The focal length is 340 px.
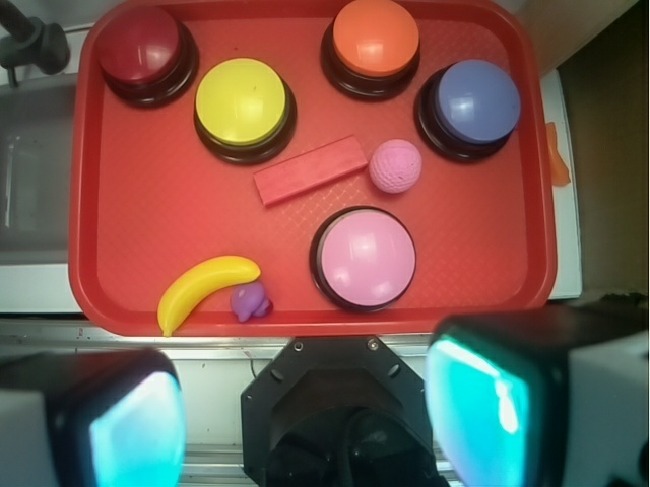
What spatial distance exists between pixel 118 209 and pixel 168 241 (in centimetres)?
5.2

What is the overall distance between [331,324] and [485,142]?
7.55 inches

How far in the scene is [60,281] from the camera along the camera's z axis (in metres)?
0.280

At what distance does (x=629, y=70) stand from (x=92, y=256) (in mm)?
470

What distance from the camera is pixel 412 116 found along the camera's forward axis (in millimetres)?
297

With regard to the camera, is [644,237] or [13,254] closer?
[644,237]

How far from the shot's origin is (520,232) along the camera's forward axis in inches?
11.50

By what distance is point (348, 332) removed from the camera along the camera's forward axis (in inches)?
10.68

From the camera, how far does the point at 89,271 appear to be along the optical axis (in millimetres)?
273

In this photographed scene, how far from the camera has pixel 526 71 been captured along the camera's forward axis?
0.943 ft

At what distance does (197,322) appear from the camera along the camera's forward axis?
269mm

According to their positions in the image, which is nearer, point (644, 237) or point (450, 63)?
point (644, 237)

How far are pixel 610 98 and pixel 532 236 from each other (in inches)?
5.34

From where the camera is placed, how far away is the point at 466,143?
267 mm

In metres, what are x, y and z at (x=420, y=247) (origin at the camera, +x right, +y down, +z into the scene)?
(0.097, -0.001, 0.289)

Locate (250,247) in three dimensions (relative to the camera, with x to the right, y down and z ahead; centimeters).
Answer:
(-4.9, -0.1, 28.4)

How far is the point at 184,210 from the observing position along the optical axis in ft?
0.930

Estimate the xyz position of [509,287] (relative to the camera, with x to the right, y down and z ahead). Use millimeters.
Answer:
(178, 35, 290)

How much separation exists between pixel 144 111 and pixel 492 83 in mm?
294

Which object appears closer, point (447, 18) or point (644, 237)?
point (644, 237)

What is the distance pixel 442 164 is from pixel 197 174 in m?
0.214
